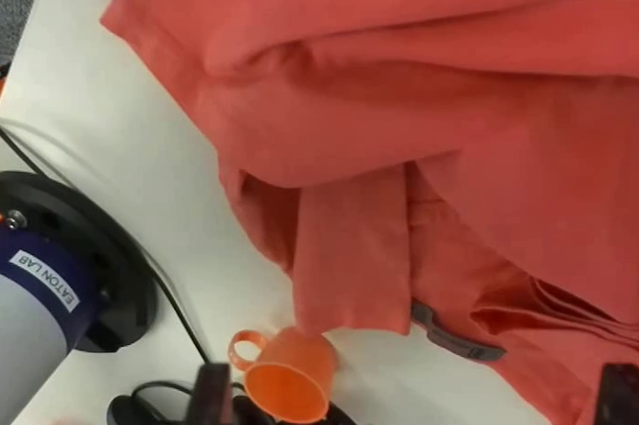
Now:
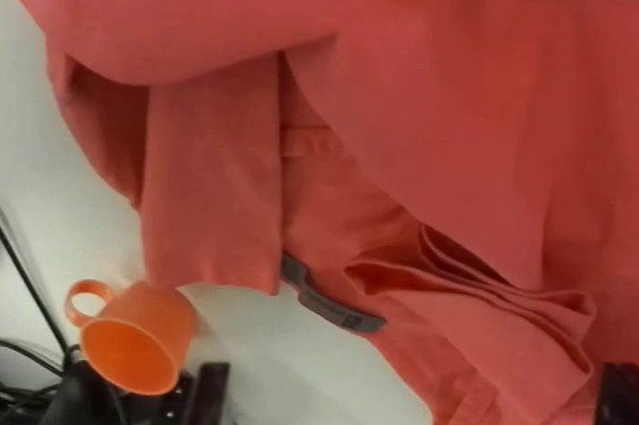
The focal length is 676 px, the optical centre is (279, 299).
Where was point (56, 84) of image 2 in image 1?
[229, 189]
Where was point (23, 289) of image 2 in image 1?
[187, 339]
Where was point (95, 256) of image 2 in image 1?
[249, 310]
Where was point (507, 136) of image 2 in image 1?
[602, 201]
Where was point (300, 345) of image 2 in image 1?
[429, 374]
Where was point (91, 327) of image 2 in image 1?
[253, 370]
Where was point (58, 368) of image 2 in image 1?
hidden
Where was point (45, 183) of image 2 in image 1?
[207, 255]
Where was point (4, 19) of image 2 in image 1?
[177, 136]
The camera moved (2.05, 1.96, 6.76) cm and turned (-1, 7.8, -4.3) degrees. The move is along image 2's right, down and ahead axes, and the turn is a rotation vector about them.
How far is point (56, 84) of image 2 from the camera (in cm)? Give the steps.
Same point in image 1: (229, 189)
Lens distortion: small
With the camera's turn undone = (229, 189) rotated by (1, -7.8, 4.3) degrees = (144, 168)
Shift in x = 144 - 56 = 88 px
Pixels from centre = 144 - 279 = -135 px
Depth = (focal length * move right - pixels from centre * move ahead) / shift = (676 * 2.05 - (-135) * 6.76) / 88 = (1385.8 - (-912.6)) / 88 = 2298.4 / 88 = 26.1 cm
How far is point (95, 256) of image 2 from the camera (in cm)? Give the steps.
Same point in image 1: (249, 310)
Lens distortion: small
With the camera's turn undone = (249, 310) rotated by (1, -7.8, 4.3) degrees = (155, 292)
Shift in x = 155 - 95 = 60 px
Pixels from centre = 155 - 279 = -124 px
Depth = (focal length * move right - pixels from centre * move ahead) / shift = (676 * 2.05 - (-124) * 6.76) / 60 = (1385.8 - (-838.24)) / 60 = 2224.04 / 60 = 37.1 cm
